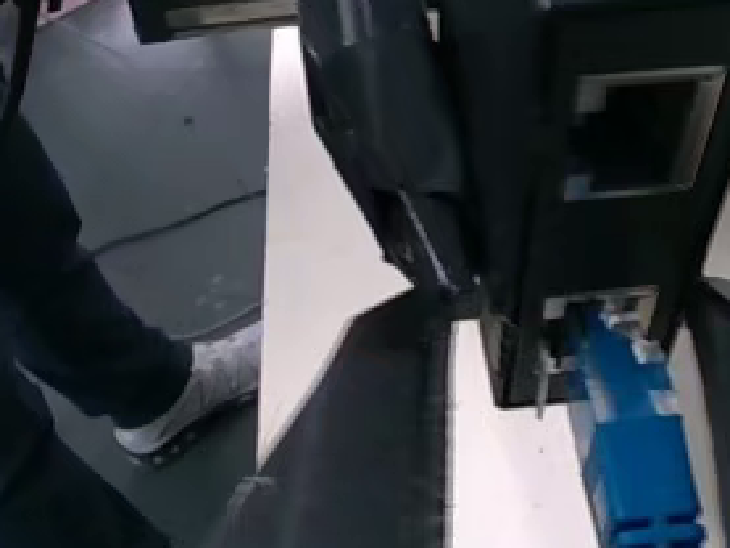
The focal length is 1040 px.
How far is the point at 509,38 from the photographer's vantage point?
0.265 ft

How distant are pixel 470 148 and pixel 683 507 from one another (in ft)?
0.126

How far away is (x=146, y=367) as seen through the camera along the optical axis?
1.219 meters

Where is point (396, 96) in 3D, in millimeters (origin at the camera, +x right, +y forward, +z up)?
(3, 105, 18)

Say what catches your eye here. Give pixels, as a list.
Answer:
- blue Ethernet cable [652, 499]

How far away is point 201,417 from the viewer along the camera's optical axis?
129.2 centimetres

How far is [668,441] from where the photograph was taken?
91 millimetres

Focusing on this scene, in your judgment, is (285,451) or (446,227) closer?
(285,451)

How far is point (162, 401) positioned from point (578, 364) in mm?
1190

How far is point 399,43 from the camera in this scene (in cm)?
10.8

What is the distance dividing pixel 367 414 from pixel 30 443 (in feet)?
3.038

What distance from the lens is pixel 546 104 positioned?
7.7 centimetres

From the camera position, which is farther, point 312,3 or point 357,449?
point 312,3

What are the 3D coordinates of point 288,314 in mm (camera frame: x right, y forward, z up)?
(-20, 279, -11)

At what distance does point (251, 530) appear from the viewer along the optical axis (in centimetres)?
6.8

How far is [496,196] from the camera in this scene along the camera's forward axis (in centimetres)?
9.3

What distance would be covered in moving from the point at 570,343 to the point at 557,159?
2.5 cm
